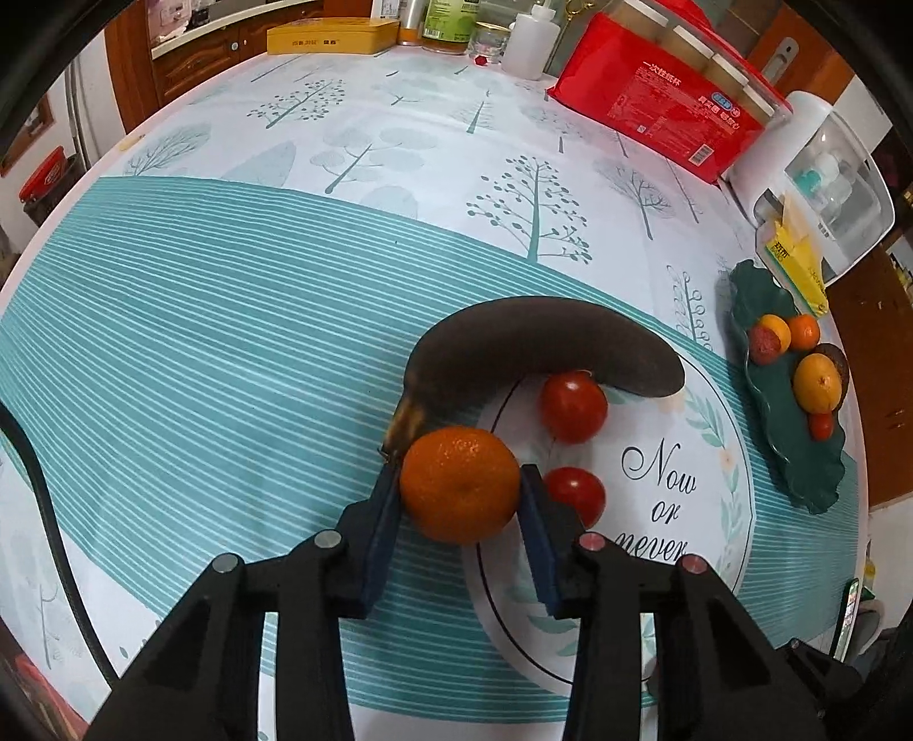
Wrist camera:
the orange at (457, 477) observed depth	9.8cm
the orange at (457, 477) grip opening	3.7cm
